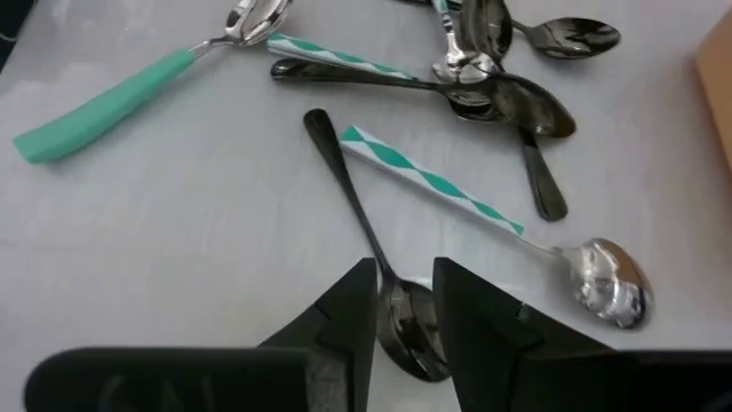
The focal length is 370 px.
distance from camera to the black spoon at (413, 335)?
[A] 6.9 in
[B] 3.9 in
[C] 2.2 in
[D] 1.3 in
A

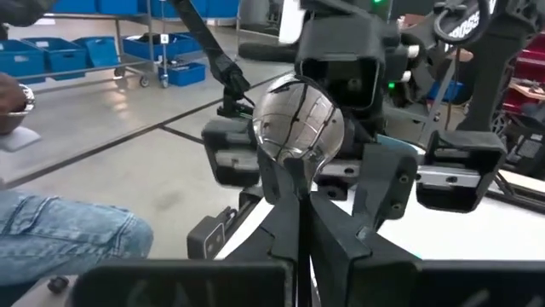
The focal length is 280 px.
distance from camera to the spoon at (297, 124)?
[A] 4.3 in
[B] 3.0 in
A

